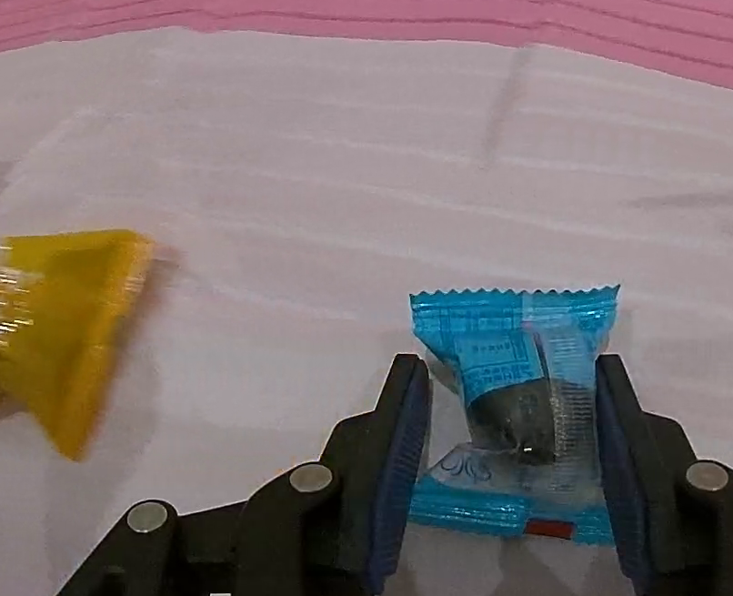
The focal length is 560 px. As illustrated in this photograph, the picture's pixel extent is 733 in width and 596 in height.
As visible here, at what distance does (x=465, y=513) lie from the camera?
0.10 metres

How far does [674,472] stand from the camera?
71 mm

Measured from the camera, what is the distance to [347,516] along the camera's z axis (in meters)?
0.07

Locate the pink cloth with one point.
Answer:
(691, 199)

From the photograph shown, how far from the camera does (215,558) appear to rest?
71mm

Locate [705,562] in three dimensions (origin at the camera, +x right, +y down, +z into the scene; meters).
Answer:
(0.039, 0.035, 0.055)

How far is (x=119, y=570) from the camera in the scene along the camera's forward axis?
6.4 cm

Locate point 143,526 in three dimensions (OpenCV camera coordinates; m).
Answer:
(-0.034, 0.033, 0.073)

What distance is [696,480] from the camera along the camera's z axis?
0.07 meters

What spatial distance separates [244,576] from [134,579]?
1.6cm

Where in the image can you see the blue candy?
(509, 340)

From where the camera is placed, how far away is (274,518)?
0.07 metres

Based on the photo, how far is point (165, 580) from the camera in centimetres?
6.4
